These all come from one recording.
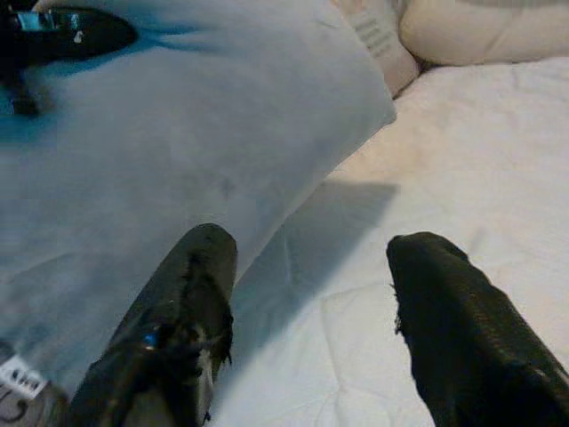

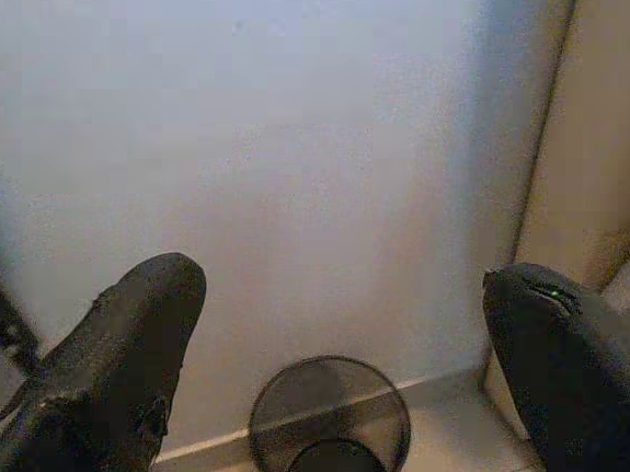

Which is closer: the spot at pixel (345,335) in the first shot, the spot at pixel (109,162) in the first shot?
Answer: the spot at pixel (109,162) in the first shot
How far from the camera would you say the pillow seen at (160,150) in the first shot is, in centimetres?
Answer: about 21.5 centimeters
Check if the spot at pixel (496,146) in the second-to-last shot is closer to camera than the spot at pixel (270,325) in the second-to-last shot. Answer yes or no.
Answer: no
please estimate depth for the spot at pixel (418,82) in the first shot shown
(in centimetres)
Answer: about 63.6 centimeters
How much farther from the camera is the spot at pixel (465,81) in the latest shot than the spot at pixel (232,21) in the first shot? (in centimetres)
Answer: 29.2 centimeters
